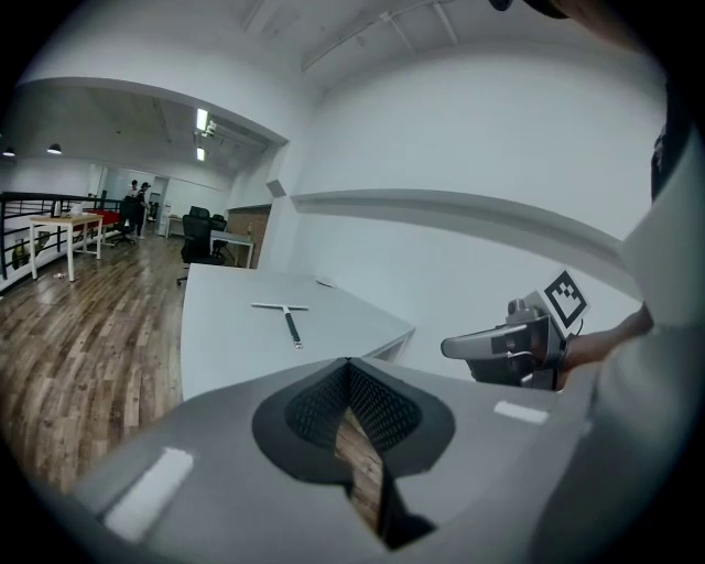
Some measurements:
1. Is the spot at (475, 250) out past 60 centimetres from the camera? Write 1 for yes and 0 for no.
1
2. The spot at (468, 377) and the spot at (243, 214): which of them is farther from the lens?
spot at (243, 214)
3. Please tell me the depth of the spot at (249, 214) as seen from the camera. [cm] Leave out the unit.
328.1
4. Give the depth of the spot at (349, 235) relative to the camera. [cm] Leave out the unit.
132.0
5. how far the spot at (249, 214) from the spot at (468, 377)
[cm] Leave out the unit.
439.5
